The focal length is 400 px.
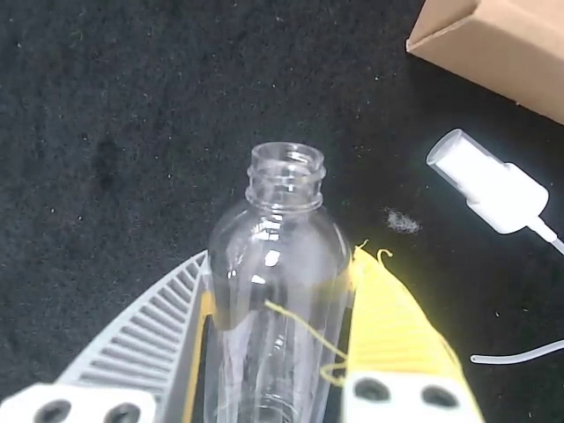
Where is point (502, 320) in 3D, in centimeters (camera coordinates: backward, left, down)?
(-17.2, -9.9, 4.9)

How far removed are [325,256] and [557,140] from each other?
11.7cm

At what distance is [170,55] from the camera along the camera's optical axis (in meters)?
0.155

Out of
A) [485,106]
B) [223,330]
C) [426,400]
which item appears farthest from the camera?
[485,106]

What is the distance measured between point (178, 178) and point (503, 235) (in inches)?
5.36

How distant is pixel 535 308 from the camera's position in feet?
0.563

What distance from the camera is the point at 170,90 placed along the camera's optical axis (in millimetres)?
157

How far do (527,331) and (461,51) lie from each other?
12.3 centimetres

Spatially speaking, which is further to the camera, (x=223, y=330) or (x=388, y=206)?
(x=388, y=206)

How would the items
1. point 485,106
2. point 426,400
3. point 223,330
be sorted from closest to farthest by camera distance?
point 426,400 → point 223,330 → point 485,106

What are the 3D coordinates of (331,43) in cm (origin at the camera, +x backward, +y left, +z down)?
(-15.4, -2.3, -6.3)

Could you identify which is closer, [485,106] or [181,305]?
[181,305]

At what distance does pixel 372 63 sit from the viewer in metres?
0.155

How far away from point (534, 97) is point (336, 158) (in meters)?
0.072

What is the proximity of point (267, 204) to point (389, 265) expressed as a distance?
0.079m

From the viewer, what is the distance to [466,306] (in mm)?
171

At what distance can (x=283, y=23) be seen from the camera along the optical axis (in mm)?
153

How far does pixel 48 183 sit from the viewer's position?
162 millimetres

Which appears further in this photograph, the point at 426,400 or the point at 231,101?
the point at 231,101

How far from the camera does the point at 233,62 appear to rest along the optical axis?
0.509 ft

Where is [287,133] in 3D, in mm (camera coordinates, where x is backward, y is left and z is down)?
(-159, -7, -29)

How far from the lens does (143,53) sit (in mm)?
154

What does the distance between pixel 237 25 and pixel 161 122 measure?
4.7cm
